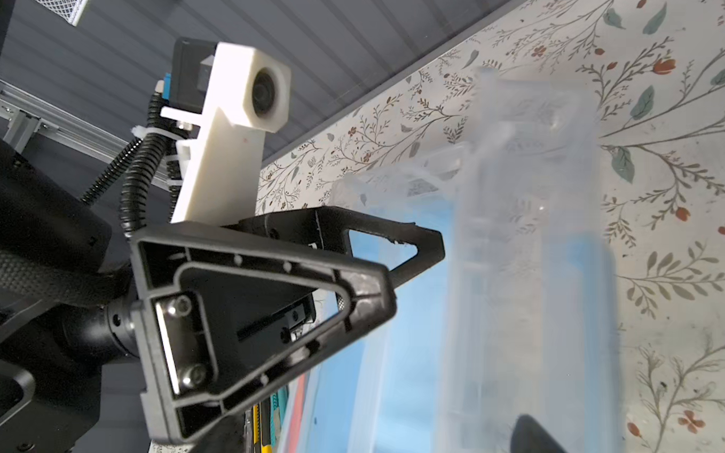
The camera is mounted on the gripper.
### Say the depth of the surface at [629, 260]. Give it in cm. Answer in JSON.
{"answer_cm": 27.5}

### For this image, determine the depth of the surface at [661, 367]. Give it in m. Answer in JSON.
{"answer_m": 0.240}

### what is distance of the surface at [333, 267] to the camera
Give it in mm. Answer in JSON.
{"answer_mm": 110}

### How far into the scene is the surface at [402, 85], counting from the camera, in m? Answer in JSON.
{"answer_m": 0.558}

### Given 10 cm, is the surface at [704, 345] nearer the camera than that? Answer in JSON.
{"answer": false}

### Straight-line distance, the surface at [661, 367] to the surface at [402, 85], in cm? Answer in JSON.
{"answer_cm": 45.9}

